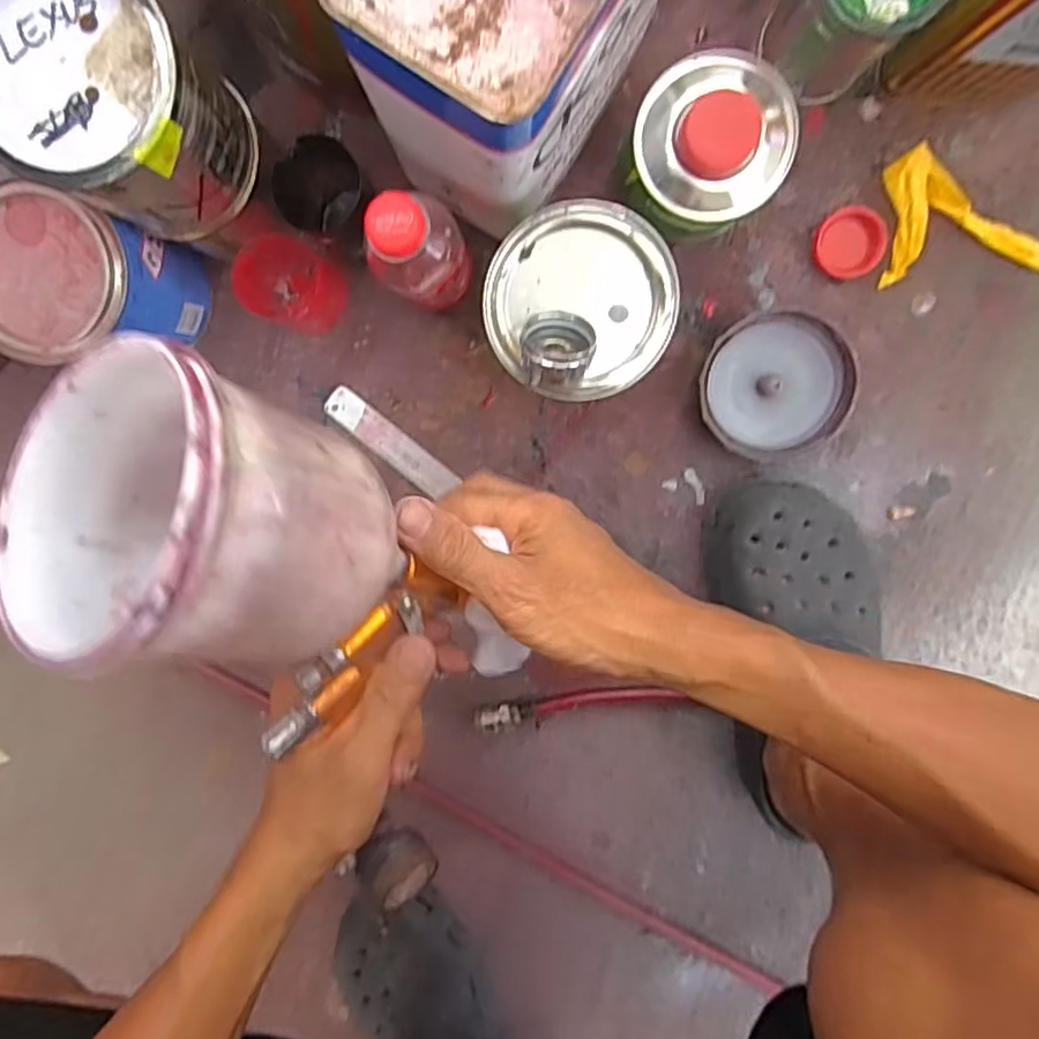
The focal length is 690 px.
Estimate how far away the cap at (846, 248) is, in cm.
49.3
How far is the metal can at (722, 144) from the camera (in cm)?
46.5
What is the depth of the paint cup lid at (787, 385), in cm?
50.4
